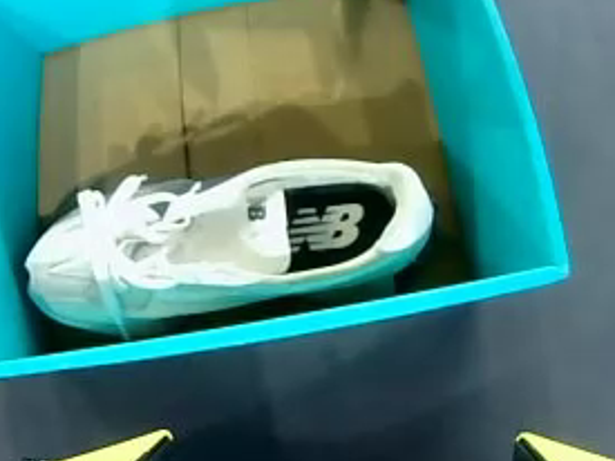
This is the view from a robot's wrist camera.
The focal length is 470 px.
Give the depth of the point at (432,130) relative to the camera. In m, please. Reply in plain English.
The distance from the camera to the point at (432,130) is 0.378 m.

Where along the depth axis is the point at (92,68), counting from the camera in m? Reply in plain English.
From the viewpoint of this photo, the point at (92,68) is 0.392 m away.

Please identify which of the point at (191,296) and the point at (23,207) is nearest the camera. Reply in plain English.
Measured from the camera, the closer of the point at (191,296) and the point at (23,207) is the point at (191,296).

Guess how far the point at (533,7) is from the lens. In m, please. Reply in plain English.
By my estimate, the point at (533,7) is 0.411 m from the camera.

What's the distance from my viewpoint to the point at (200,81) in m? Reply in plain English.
Measured from the camera, the point at (200,81) is 0.387 m away.

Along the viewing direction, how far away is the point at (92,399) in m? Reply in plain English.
In this image, the depth of the point at (92,399) is roughly 0.345 m.

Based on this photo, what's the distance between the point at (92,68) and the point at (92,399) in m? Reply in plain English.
Between the point at (92,68) and the point at (92,399), the distance is 0.294 m.

